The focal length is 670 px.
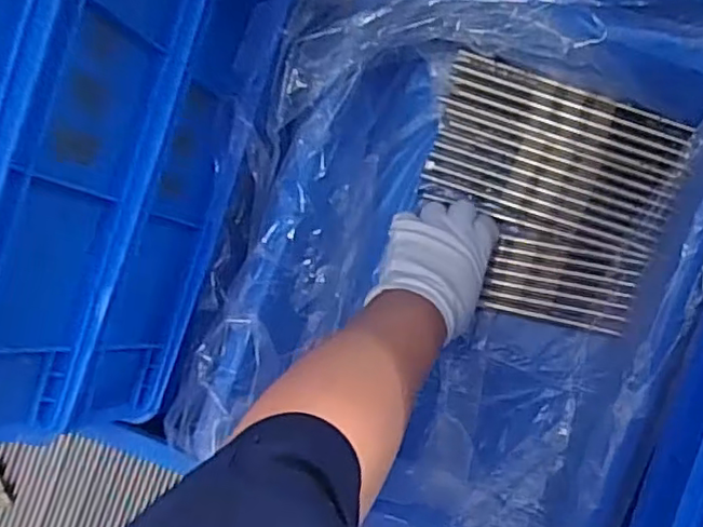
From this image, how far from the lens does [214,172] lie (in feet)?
1.74

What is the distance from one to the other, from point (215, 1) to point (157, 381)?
272 millimetres

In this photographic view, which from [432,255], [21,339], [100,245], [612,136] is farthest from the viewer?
[612,136]

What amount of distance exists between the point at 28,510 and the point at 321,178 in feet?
1.31

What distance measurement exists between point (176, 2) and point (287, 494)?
1.037 feet

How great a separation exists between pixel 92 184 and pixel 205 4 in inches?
5.23

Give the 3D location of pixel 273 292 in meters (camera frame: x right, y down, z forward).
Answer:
(-0.053, 0.023, 0.515)

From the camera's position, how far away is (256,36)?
0.52 meters

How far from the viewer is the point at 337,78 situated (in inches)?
19.95

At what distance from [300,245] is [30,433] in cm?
20.7

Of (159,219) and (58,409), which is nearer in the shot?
(58,409)

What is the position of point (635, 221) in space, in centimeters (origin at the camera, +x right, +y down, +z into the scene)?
(24.3, -3.6, 54.3)

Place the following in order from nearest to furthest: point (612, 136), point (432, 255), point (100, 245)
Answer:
1. point (100, 245)
2. point (432, 255)
3. point (612, 136)

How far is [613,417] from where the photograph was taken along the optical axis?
427 millimetres

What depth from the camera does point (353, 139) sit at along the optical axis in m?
0.53

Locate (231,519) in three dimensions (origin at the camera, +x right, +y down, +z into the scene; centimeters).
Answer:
(-3.8, 8.6, 22.9)

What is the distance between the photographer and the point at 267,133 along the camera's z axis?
1.685ft

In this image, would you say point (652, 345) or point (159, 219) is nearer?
point (652, 345)

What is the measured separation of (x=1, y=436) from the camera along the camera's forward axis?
0.41m

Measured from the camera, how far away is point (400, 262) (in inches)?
19.55

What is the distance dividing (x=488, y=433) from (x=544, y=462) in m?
0.10

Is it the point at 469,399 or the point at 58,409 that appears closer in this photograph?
the point at 58,409

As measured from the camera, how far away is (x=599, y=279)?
54.7 cm
